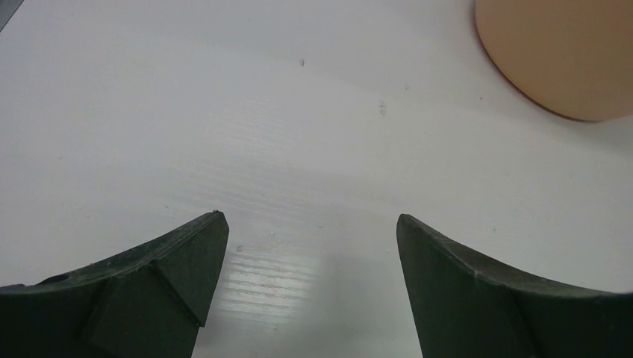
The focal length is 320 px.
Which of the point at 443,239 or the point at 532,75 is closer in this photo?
the point at 443,239

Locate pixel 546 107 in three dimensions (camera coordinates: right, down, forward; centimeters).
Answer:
(21.7, -7.2, 30.8)

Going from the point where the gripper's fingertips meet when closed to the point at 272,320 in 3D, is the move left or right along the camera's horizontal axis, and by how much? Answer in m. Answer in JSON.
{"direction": "left", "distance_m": 0.023}

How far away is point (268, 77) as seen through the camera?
24.5 centimetres

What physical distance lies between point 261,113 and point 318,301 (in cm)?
13.3

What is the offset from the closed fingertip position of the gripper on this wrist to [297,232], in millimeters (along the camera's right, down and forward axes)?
(-10, 15, 56)

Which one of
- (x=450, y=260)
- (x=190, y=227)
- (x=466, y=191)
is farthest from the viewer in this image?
(x=466, y=191)

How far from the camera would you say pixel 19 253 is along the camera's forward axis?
165 millimetres

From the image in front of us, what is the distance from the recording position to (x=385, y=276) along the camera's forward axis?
8.22 inches

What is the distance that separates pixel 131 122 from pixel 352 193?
152mm

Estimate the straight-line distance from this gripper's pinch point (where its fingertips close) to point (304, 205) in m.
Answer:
0.065

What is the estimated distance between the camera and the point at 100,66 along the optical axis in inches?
8.48

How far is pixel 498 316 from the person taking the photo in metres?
0.063

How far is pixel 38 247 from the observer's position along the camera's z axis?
6.63 inches

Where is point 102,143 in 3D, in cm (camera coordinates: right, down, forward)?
(-13.4, -2.4, 19.7)

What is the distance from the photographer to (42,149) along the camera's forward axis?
0.187 meters

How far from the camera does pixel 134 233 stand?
0.598ft

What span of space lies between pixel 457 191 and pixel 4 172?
0.289 meters

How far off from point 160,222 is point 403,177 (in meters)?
0.166

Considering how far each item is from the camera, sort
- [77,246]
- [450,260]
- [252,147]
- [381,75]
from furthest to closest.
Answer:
[381,75] → [252,147] → [77,246] → [450,260]

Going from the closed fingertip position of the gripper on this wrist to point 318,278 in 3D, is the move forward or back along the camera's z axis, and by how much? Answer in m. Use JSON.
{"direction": "forward", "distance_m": 0.048}

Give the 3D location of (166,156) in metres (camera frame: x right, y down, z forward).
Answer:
(-0.098, -0.016, 0.203)

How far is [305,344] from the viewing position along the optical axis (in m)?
0.182

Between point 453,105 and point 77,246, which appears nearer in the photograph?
point 77,246

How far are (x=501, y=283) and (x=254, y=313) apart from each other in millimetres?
145

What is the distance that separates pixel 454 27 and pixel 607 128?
18.7cm

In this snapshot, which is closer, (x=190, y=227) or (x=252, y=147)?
(x=190, y=227)
